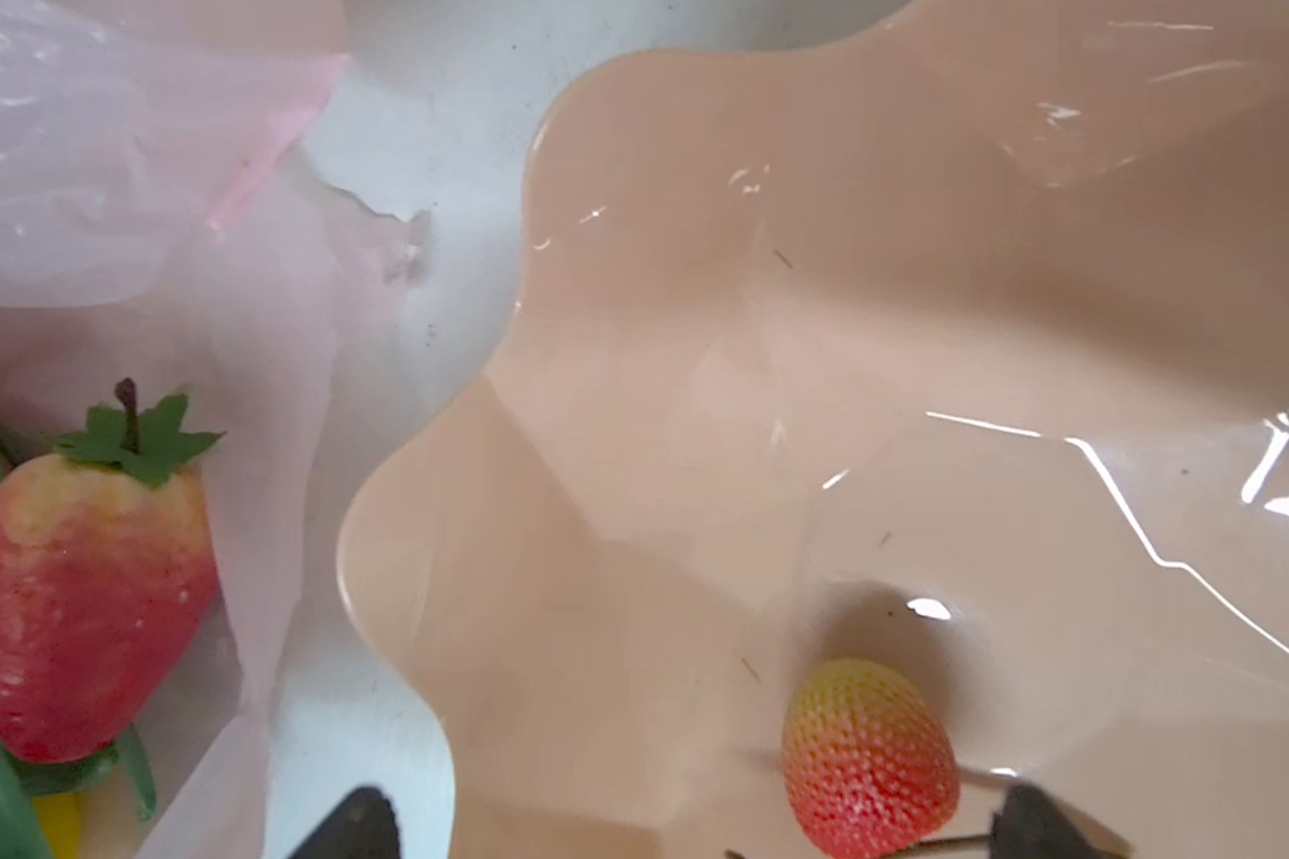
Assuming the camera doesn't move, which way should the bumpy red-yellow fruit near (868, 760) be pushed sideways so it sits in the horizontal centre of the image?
left
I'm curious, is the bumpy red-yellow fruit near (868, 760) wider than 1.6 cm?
yep
